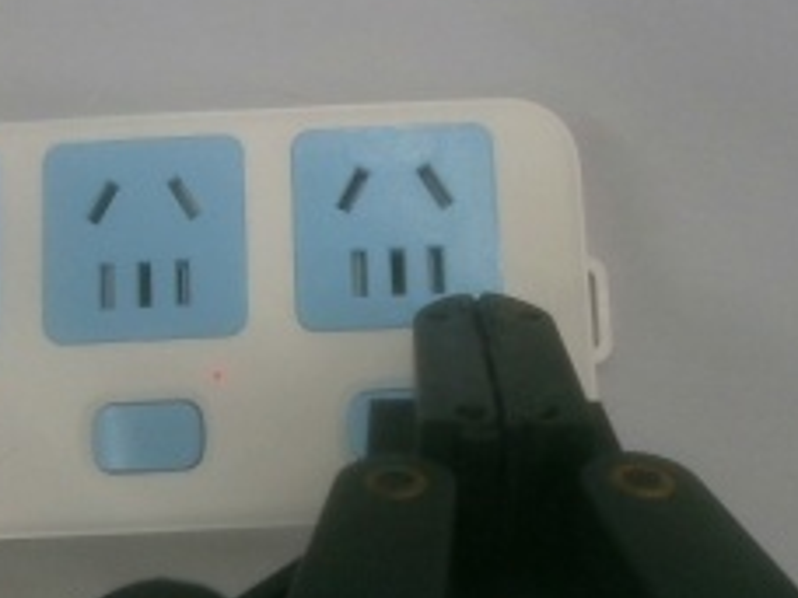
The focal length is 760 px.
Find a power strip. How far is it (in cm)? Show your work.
Pixel: (36, 330)
Edge pixels: (123, 121), (142, 529)
Size in pixels = √((142 - 123)² + (529 - 121)²) = 408 px
Real size ≈ 6.8 cm
Distance = focal length · real size / size in pixels = 760 · 6.8 / 408 = 12.7 cm
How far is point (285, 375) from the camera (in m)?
0.125
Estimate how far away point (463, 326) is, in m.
0.093
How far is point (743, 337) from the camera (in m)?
0.157
